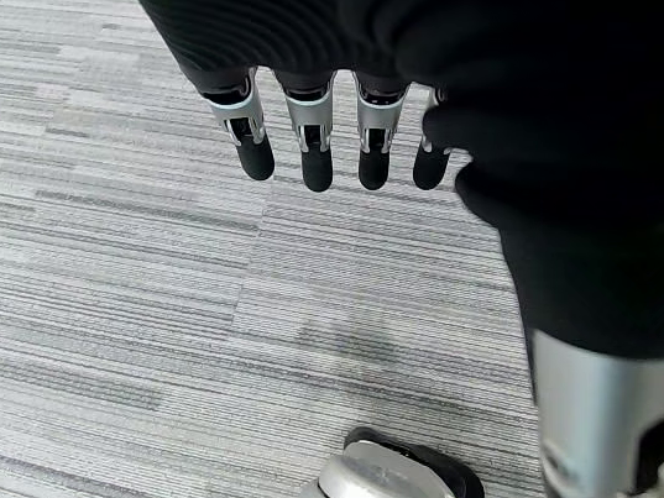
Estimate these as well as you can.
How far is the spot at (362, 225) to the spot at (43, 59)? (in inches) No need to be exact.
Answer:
31 in
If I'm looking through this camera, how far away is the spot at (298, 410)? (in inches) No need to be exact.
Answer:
21 in
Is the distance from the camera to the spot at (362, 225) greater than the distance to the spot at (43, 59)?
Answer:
No
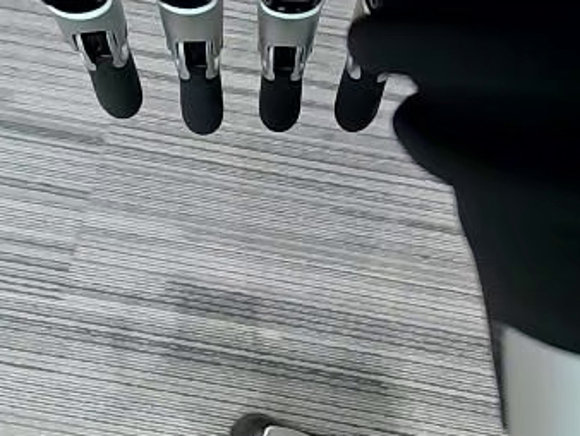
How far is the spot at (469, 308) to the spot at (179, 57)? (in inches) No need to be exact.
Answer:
21 in
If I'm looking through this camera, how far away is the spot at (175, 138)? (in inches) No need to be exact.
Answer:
25 in
